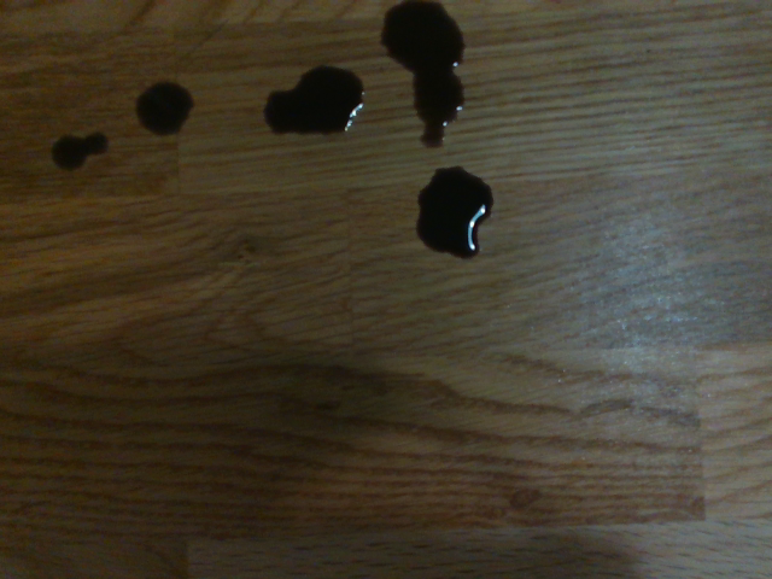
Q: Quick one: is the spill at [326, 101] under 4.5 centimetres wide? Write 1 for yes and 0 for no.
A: 1
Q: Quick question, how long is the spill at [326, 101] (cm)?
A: 3.0
